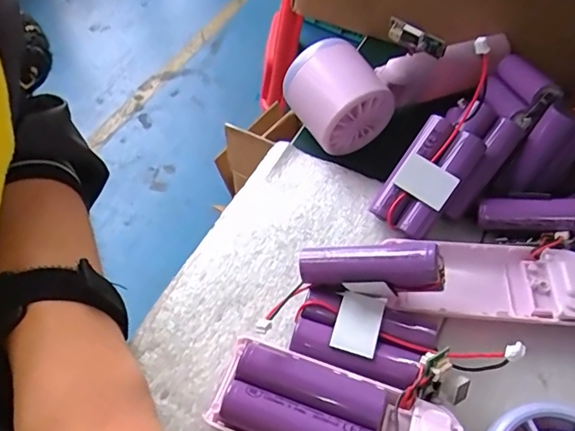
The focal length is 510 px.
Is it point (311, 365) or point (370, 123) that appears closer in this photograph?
point (311, 365)

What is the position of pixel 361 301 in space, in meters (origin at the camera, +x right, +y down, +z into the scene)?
(0.036, 0.042, 0.251)

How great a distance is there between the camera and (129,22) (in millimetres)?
1518

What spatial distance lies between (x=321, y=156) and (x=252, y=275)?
0.321 ft

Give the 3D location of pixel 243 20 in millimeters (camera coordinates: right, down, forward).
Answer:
(-131, -584, 1530)

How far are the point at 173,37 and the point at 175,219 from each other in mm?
799

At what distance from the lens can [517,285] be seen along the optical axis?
0.270 metres

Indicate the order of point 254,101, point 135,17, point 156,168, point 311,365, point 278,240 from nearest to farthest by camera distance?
1. point 311,365
2. point 278,240
3. point 156,168
4. point 254,101
5. point 135,17

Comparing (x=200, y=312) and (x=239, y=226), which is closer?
(x=200, y=312)

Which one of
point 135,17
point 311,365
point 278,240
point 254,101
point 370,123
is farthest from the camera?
point 135,17

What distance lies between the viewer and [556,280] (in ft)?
0.871

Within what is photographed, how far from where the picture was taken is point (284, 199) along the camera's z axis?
12.36 inches

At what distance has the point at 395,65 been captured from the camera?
34.4cm

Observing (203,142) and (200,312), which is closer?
(200,312)

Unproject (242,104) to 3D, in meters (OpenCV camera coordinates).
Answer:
(-0.129, -0.319, 1.472)

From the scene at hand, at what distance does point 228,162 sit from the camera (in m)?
0.920

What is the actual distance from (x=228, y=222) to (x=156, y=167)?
99.0 centimetres

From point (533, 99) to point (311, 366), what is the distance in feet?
0.677

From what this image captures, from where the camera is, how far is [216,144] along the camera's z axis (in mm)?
1242

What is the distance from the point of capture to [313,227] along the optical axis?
30.0cm

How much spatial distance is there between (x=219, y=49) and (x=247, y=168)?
0.872m

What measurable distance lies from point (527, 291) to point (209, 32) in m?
1.447

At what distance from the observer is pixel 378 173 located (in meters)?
0.324
